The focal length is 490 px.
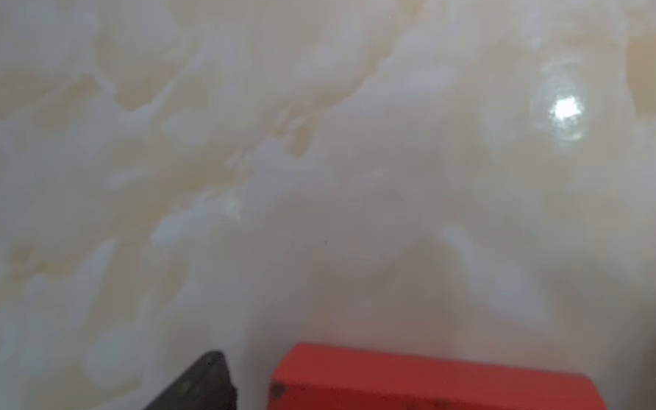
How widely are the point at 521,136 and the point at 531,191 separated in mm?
11

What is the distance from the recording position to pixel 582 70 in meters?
0.091

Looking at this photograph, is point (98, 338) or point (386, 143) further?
point (98, 338)

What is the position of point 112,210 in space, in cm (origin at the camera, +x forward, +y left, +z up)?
(12.1, 4.2, 0.1)

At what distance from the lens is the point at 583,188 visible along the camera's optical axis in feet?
0.307

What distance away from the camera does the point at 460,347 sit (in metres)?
0.104

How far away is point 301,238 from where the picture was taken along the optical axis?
0.111 m

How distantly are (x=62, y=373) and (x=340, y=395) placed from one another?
0.062 meters

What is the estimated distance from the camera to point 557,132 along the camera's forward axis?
0.308 ft

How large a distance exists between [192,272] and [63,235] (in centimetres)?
2.8

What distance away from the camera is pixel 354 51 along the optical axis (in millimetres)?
104

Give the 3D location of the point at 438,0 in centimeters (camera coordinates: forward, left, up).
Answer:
(9.7, -2.3, 4.0)

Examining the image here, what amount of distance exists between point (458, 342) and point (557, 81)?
5.4 cm

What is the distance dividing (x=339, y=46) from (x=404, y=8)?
0.62 inches

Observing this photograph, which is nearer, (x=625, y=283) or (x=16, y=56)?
(x=625, y=283)

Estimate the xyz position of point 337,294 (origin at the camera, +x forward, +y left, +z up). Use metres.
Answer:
(0.110, -0.003, -0.016)

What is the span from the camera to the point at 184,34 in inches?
4.45

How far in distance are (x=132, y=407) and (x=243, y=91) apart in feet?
0.210

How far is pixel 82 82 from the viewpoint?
12.0 cm

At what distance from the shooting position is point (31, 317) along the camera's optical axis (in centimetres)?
12.8

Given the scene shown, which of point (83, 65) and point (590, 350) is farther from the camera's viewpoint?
point (83, 65)
